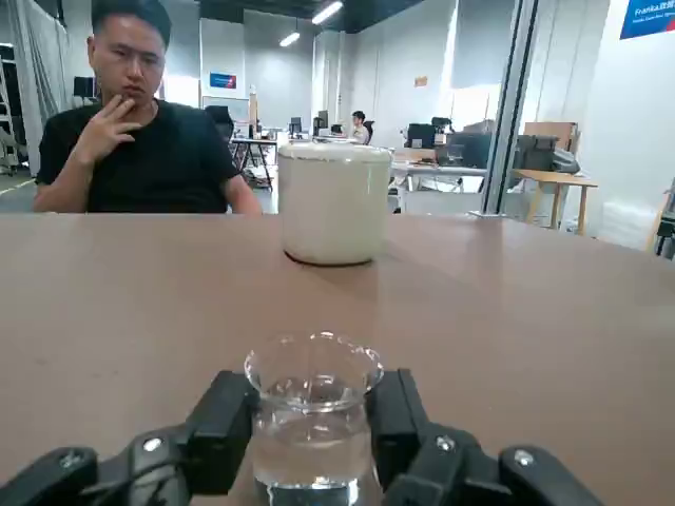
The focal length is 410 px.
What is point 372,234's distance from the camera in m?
0.492

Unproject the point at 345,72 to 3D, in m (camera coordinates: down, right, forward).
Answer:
(-3.011, 0.075, 6.602)

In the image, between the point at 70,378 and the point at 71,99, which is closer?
the point at 70,378

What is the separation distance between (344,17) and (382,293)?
7095 mm

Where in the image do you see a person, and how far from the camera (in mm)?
(132, 117), 1035 mm

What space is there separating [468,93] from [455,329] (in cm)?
594.7

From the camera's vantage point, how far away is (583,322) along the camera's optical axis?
37.7cm

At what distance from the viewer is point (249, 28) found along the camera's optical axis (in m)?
6.119

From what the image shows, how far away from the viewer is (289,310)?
1.182 ft

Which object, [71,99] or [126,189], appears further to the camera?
[71,99]

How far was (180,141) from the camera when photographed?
112.8 cm

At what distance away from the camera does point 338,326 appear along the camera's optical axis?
0.337m

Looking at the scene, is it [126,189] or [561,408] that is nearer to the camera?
[561,408]

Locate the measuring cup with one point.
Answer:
(313, 416)

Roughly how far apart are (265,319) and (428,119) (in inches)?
246.50

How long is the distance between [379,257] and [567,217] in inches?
155.75

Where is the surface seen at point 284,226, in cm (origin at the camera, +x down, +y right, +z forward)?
(-3.8, -6.9, 49.8)

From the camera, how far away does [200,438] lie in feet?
0.366

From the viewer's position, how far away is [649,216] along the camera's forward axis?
10.649 feet
